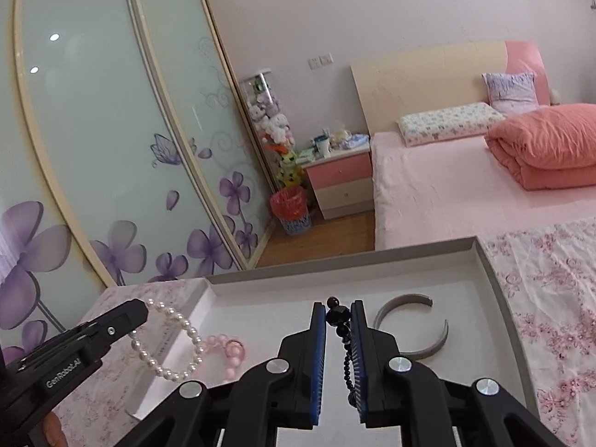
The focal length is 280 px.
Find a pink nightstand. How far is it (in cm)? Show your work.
Location: (339, 177)
Opposite edges: (335, 151), (349, 214)
Size in pixels = sqrt((349 - 335)**2 + (214 - 151)**2) = 65 px
Real size ~ 45.8 cm
Depth = focal length * real size / size in pixels = 280 * 45.8 / 65 = 197.3 cm
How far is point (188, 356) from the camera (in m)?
0.270
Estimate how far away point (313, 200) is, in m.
2.130
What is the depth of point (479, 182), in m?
1.030
